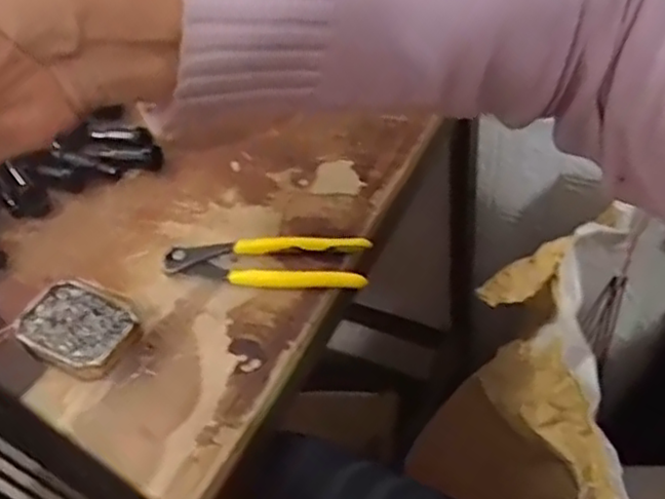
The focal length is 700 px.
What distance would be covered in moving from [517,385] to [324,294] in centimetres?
22.5

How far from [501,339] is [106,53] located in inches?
36.59

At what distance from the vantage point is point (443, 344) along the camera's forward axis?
3.724ft

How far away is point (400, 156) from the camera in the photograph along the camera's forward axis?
0.61m

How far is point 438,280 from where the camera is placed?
1128 mm

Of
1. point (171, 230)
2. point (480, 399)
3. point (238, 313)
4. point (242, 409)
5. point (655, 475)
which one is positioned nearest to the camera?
point (242, 409)

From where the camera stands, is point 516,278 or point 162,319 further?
point 516,278

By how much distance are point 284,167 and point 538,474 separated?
38.6 cm

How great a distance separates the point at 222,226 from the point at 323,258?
0.10m

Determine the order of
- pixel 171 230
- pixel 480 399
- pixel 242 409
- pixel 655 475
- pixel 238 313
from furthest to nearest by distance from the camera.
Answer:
pixel 655 475 → pixel 480 399 → pixel 171 230 → pixel 238 313 → pixel 242 409

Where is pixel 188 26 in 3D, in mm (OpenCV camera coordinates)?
(-43, -67, 210)

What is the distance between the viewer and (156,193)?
0.64m

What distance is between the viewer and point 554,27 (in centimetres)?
27.2

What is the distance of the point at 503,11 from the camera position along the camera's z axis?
0.855 feet

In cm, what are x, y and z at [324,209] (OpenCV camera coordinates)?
(-0.6, -3.4, 59.5)

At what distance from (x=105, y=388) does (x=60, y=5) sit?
375mm

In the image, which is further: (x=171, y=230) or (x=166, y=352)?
(x=171, y=230)

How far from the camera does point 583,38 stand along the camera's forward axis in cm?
28.4

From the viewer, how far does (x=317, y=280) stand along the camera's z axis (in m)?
0.53

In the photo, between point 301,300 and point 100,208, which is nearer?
point 301,300

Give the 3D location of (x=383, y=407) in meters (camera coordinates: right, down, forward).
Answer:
(0.094, 0.289, 1.283)

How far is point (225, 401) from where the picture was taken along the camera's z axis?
19.26 inches

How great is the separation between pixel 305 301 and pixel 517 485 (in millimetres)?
340
